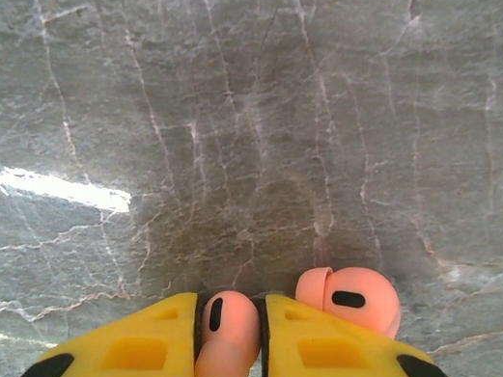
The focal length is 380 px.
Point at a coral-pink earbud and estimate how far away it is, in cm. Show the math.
Position in the image: (231, 319)
Opposite edges: (203, 343), (257, 351)
Size in pixels = √((257 − 203)² + (351 − 343)²) = 55 px
Physical size ≈ 1.3 cm
Depth = focal length × physical size ÷ size in pixels = 380 × 1.3 ÷ 55 = 9.0 cm
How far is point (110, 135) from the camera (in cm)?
8.0
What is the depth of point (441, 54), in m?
0.07
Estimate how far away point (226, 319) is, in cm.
8.3
